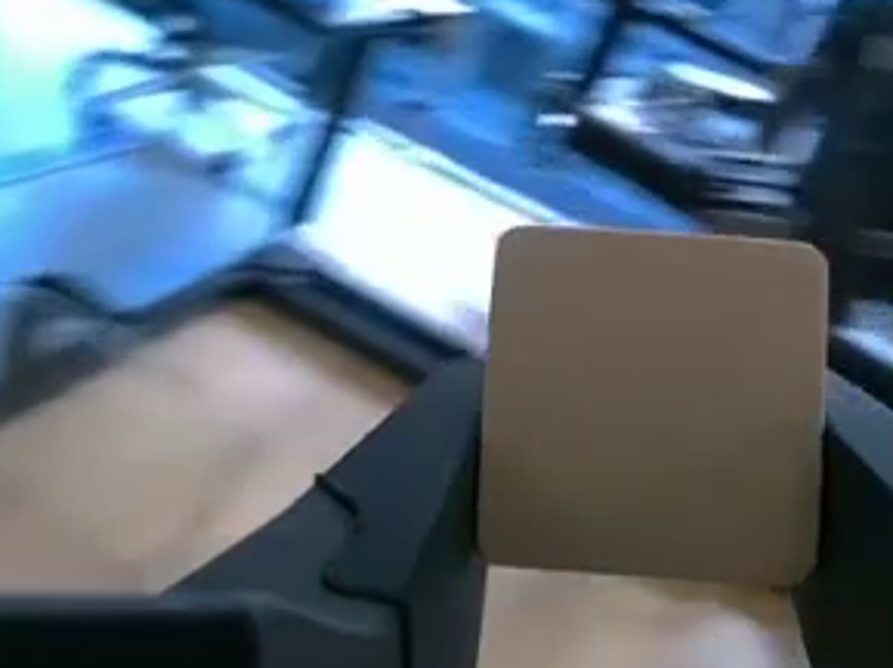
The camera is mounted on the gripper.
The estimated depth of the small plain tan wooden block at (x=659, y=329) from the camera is 88 mm.
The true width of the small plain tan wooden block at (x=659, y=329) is 29 mm.
